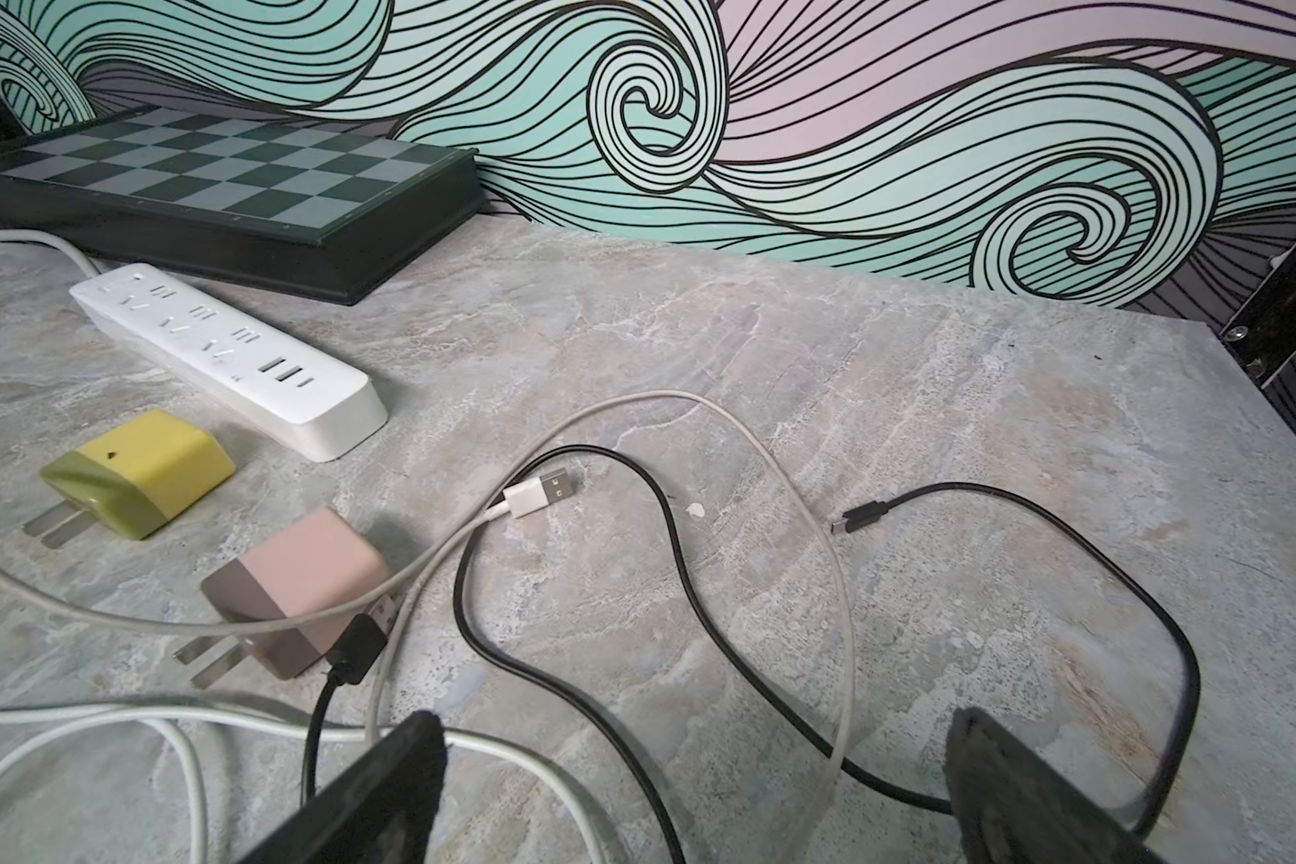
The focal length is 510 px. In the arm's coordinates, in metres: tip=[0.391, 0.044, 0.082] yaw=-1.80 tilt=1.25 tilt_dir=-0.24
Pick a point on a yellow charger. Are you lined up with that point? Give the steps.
Yellow charger: pixel (135, 476)
Spot straight below the gripper: (680, 834)
Gap right in the image ≈ -0.229 m
Gap up in the image ≈ 0.109 m
Image right, in the arm's axes = (cos(yaw), sin(yaw)) = (cos(-1.80), sin(-1.80)) = (-0.227, -0.974)
Image up, in the arm's axes = (-sin(yaw), cos(yaw)) = (0.974, -0.227)
Move = gap right * image right + gap up * image up = -0.229 * (-0.227, -0.974) + 0.109 * (0.974, -0.227) = (0.158, 0.198) m
Goal = tip + move = (0.391, 0.044) + (0.158, 0.198) = (0.549, 0.242) m
Distance to move = sqrt(0.158^2 + 0.198^2) = 0.253 m
Lined up (within 0.02 m)? 0.253 >= 0.02, so no
